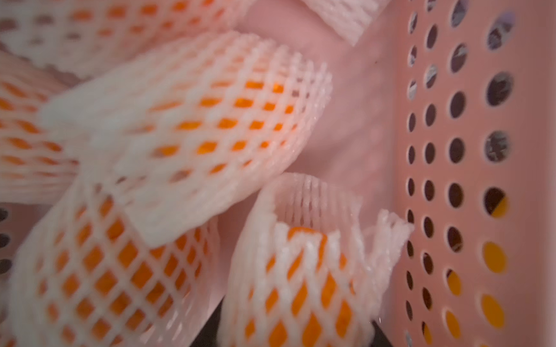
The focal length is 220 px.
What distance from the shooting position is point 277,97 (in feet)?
0.27

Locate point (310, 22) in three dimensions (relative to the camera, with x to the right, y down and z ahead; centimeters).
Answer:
(1.7, -7.5, 11.4)

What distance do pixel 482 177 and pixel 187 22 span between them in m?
0.11

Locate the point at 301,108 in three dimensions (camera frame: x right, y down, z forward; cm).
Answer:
(1.0, -2.6, 9.1)

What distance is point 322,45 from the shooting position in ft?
0.38

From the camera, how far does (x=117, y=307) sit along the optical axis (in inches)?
3.22

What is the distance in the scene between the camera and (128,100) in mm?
65

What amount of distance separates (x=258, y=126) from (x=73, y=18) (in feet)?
0.21

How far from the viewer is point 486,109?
0.06m

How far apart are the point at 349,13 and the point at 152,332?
15.0 centimetres

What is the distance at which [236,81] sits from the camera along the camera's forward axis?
0.239ft

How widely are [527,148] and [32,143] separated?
6.48 inches

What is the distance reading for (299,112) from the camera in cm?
9.0

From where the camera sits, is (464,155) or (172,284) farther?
(172,284)

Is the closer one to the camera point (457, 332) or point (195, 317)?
point (457, 332)

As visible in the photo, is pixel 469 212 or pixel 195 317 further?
pixel 195 317

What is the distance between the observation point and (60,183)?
101 millimetres

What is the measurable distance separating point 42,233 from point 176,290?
5.4 centimetres

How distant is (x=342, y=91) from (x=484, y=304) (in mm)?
102

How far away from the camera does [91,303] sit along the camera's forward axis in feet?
0.26

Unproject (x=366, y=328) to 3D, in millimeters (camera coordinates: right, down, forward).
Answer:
(25, 41, 60)
